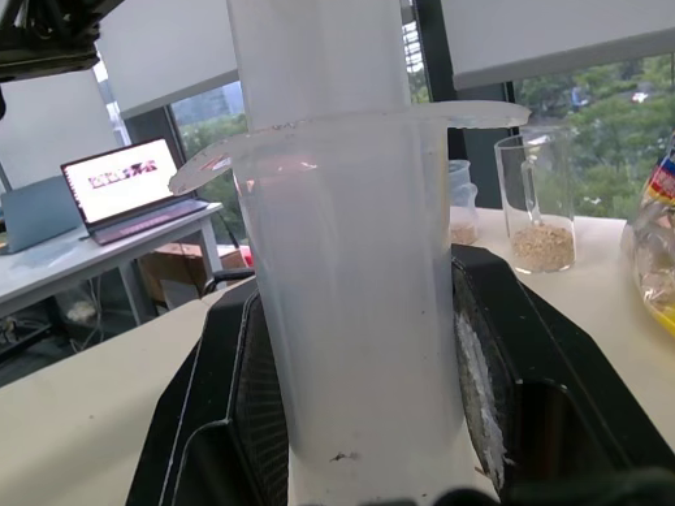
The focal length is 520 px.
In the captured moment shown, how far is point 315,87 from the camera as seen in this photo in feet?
0.25

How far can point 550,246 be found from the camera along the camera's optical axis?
0.47 meters

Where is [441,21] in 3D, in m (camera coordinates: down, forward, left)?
(-0.386, 0.869, -0.173)

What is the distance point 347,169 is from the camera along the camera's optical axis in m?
0.07

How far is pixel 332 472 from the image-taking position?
0.278 feet

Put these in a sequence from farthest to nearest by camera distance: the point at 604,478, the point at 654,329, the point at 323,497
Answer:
the point at 654,329
the point at 323,497
the point at 604,478

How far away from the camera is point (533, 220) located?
47.6cm

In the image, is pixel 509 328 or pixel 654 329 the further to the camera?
pixel 654 329

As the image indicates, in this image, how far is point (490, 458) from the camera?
70 millimetres

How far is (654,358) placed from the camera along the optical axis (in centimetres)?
34.1

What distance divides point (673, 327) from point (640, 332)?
53 millimetres

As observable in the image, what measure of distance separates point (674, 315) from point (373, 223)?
0.32 m

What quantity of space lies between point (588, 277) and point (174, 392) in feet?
1.54

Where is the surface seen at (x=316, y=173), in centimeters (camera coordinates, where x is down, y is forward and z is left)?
(-1.1, 7.2, 0.3)

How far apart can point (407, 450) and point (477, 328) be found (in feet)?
0.08

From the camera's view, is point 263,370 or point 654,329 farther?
point 654,329

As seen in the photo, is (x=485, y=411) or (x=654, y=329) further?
(x=654, y=329)

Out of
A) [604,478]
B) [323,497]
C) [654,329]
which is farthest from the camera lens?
[654,329]

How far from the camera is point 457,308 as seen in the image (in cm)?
8.3

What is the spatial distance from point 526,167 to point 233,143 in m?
0.43

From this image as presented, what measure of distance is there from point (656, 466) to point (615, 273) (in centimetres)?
44.6

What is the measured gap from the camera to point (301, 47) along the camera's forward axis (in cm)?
7.6

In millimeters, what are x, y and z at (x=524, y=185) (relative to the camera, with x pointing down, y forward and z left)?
(-61, 473, -168)
